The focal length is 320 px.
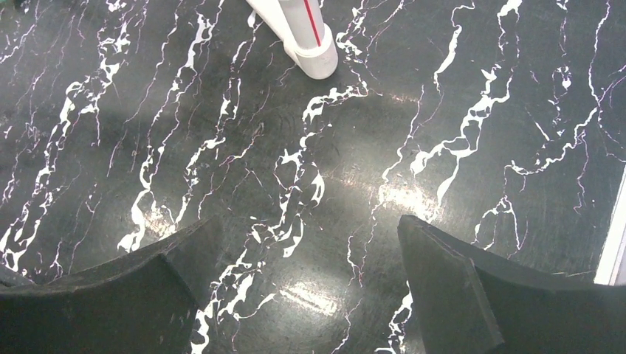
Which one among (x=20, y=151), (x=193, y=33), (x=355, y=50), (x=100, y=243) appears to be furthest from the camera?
(x=20, y=151)

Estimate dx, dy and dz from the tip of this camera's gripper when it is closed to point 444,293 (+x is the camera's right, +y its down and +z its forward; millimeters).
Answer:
(42, 16, -52)

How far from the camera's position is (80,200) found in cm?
33.6

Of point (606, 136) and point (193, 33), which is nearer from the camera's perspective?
point (606, 136)

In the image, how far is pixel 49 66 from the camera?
38.1cm

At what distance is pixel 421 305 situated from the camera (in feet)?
0.387

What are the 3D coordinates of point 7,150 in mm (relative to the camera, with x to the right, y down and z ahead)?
(-360, -35, 372)

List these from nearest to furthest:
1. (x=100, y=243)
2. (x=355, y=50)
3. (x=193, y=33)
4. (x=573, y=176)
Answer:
(x=573, y=176), (x=355, y=50), (x=100, y=243), (x=193, y=33)

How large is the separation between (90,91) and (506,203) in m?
0.437

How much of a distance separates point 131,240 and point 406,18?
1.116 ft

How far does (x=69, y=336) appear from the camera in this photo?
0.188 ft

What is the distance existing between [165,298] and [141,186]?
0.876 feet

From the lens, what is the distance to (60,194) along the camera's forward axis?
344 millimetres

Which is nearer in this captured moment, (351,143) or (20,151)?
(351,143)

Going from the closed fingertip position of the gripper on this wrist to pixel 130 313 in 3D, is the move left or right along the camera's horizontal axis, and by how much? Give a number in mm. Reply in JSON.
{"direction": "left", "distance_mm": 42}

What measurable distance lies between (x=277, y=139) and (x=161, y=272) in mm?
221

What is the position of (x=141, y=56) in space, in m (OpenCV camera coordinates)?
(-0.192, -0.138, 0.353)

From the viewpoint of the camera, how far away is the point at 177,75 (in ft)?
1.110

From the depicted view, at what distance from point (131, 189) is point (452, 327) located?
12.88 inches

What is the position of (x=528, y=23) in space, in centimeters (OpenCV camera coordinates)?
(18.4, -13.4, 27.1)

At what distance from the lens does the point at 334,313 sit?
262mm

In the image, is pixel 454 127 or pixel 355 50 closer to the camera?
pixel 454 127

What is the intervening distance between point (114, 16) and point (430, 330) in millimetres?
453

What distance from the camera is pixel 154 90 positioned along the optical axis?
0.341 m

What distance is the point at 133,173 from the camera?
328 millimetres

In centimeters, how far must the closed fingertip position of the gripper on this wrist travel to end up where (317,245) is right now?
13.1

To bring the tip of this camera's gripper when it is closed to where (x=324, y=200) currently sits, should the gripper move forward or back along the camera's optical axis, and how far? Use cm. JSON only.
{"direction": "forward", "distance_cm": 13.1}
